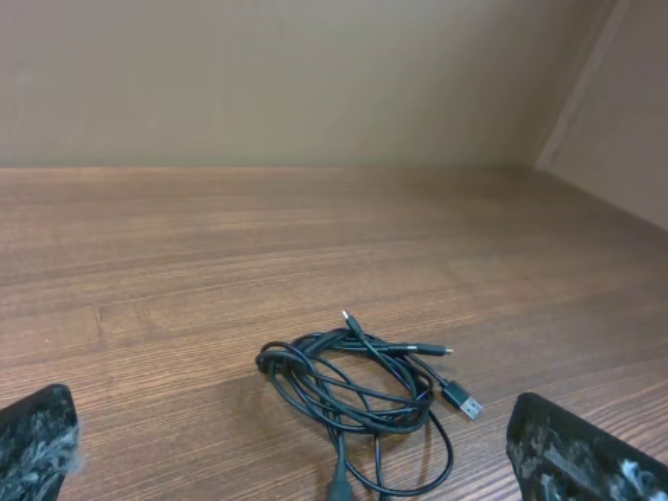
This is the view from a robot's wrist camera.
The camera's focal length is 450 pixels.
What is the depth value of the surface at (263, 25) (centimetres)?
I'd estimate 58.3 cm.

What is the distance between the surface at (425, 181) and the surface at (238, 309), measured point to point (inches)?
I'd say 19.5 in.

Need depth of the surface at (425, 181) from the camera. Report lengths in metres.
About 0.787 m from the camera.

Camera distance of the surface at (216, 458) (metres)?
Its depth is about 0.266 m.

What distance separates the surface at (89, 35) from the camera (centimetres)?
The surface at (89, 35) sits about 48.8 cm away.

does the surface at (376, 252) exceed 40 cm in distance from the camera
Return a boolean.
true

